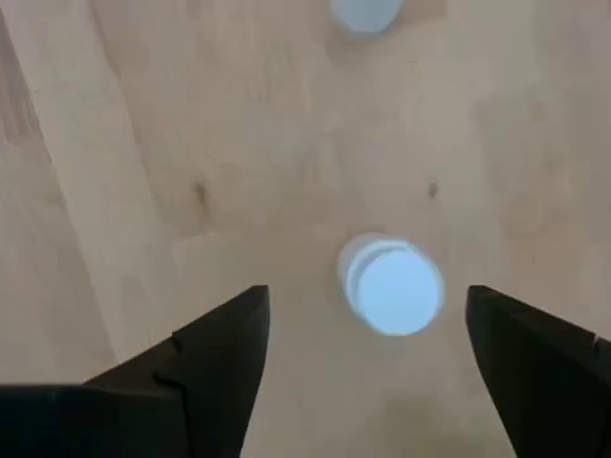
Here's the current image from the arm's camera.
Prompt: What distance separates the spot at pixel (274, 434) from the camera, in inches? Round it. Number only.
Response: 9

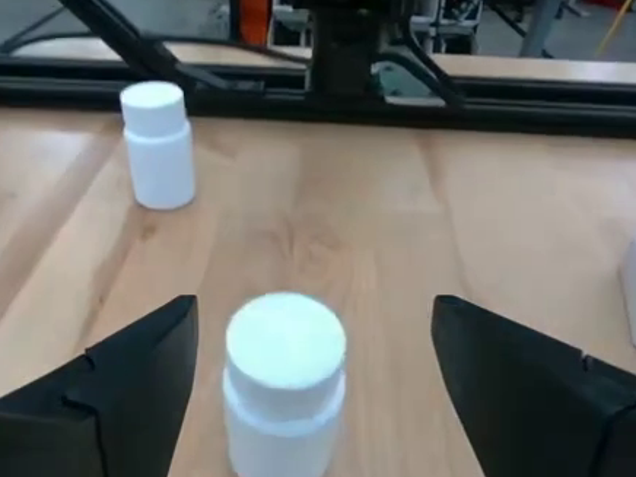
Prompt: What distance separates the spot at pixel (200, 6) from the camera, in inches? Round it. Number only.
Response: 120

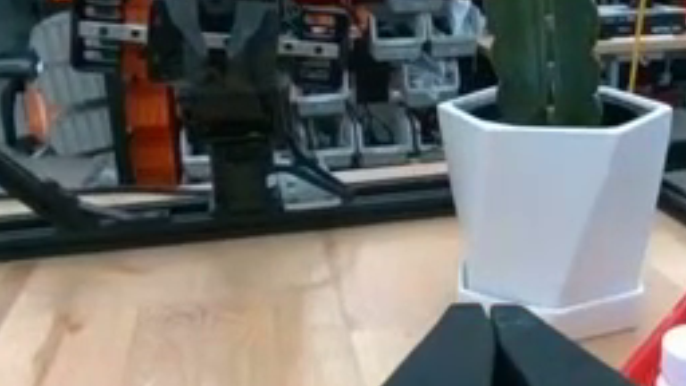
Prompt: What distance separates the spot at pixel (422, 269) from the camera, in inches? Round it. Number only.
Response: 26

